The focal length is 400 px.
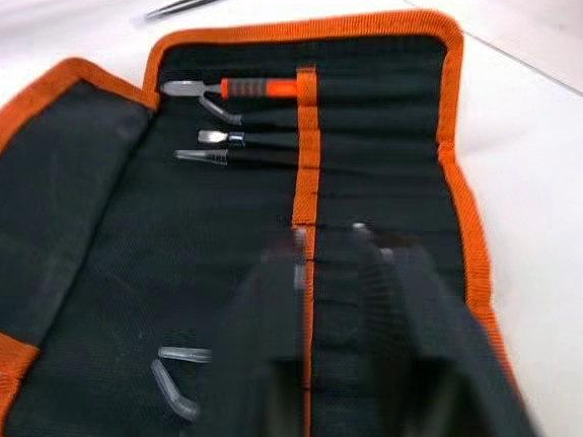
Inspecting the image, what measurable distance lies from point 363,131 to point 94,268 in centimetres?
12.6

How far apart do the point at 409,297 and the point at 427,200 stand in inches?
4.01

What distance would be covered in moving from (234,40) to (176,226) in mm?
106

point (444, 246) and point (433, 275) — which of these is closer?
point (433, 275)

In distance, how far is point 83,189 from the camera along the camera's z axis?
163mm

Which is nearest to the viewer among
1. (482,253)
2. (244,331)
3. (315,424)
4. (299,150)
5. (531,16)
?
(244,331)

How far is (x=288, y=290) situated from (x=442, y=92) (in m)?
0.153

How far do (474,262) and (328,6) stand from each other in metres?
0.216

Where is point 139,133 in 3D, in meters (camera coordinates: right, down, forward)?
(-0.070, -0.040, 0.184)

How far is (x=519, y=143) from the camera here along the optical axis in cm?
18.5

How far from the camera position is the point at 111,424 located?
0.118m

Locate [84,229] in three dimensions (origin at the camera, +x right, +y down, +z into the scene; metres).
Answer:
(-0.080, 0.004, 0.155)

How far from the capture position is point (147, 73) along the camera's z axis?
0.209 meters

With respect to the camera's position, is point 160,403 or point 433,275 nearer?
point 433,275

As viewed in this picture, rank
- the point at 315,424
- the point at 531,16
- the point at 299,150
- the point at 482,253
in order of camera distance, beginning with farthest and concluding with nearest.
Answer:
the point at 531,16 → the point at 299,150 → the point at 482,253 → the point at 315,424

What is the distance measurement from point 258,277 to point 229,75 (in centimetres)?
15.7

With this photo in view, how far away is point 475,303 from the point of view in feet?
0.444

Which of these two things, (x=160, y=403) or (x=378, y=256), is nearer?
(x=378, y=256)

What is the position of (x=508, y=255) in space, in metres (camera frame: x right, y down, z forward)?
(0.082, 0.014, 0.149)

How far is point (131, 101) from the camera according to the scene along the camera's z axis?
196 millimetres

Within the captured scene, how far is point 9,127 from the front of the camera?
168 mm

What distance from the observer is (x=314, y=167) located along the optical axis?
0.573 ft

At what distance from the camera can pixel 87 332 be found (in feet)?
0.437
